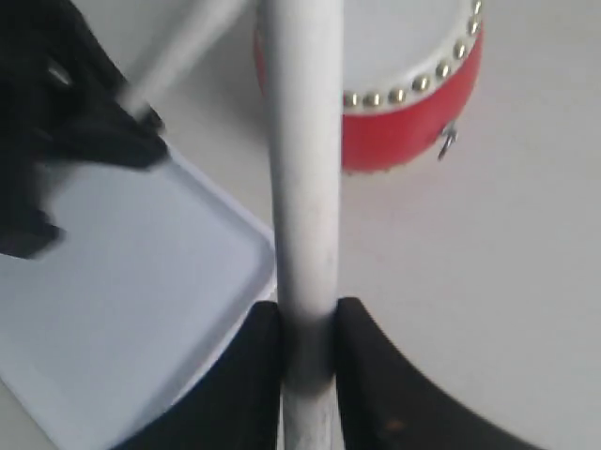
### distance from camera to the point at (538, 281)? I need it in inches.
about 11.9 in

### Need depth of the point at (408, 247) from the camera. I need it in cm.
about 32.0 cm

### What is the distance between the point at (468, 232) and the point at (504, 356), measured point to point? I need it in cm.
about 8.2 cm

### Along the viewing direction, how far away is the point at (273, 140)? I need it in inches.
about 3.5 in

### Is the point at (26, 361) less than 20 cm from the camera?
nope

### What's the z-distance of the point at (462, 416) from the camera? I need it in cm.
about 6.8 cm

